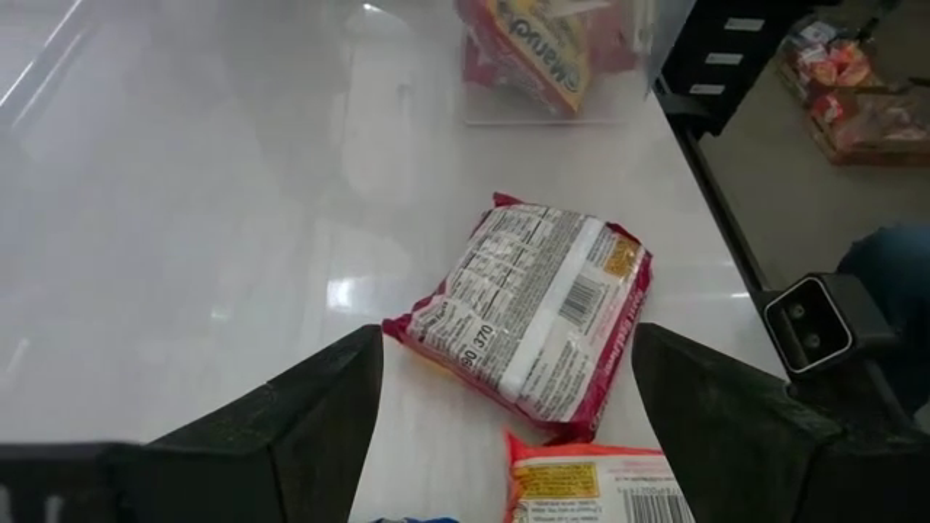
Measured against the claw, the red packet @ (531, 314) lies right.
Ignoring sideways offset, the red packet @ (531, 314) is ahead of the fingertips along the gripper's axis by 117 mm.
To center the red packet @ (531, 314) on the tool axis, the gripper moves 21 mm right and 48 mm down.
